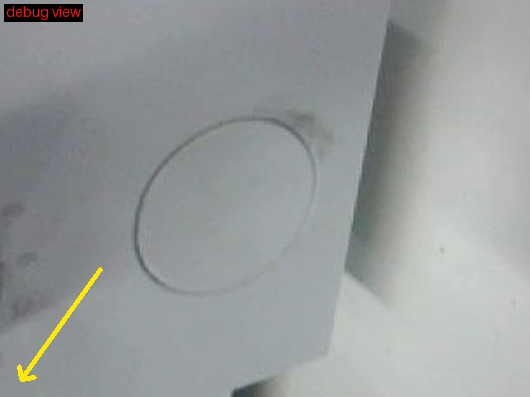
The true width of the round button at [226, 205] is three centimetres.
